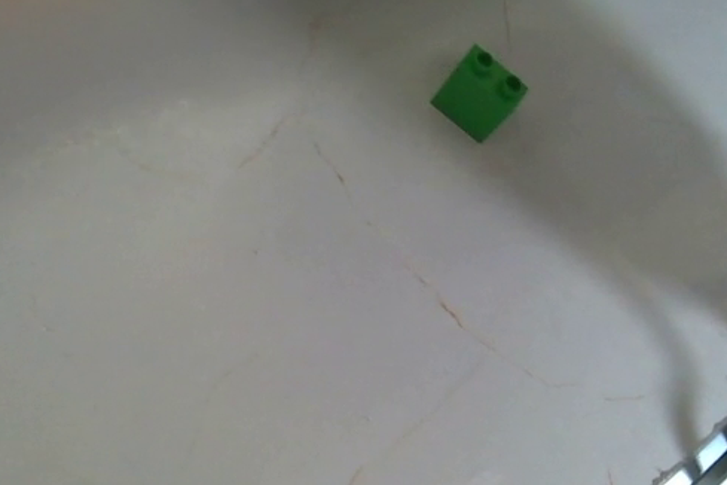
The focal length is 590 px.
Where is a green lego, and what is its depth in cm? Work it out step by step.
Position in the image: (482, 91)
Edges: (455, 124), (503, 65)
Apparent size = √((503 - 455)² + (124 - 65)²) = 76 px
Real size ≈ 3.2 cm
Depth = focal length · real size / apparent size = 590 · 3.2 / 76 = 24.8 cm
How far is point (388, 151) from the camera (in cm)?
26.5
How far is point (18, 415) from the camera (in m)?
0.202
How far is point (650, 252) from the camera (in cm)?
29.5
